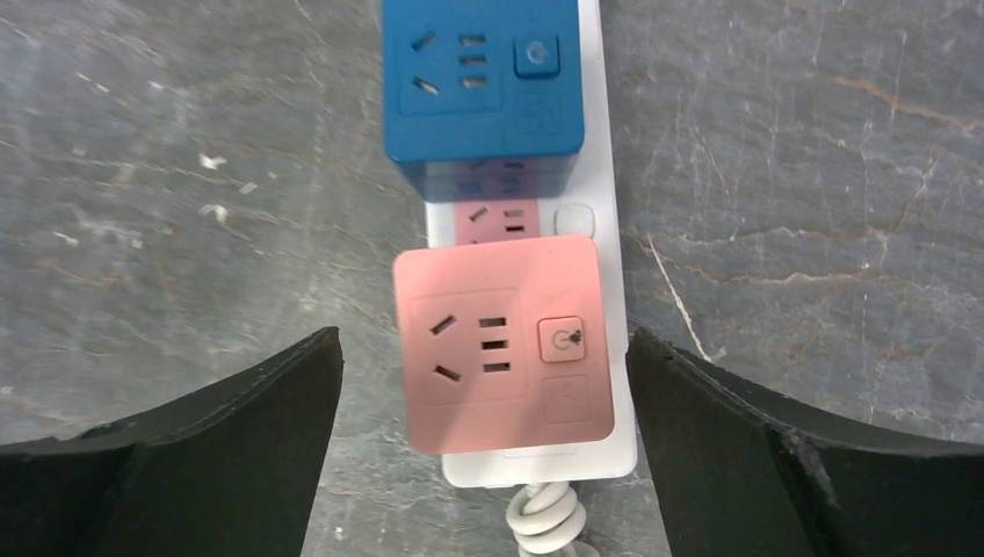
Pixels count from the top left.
Provide the 3D position vector of the socket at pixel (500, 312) in the camera's frame, axes x right, y down, z forward, in inches.
Answer: (0.1, 0.4, 5.6)
pos of the white power strip relative to cam, x right, y down, z forward, in inches
Answer: (1.5, -1.1, 8.0)
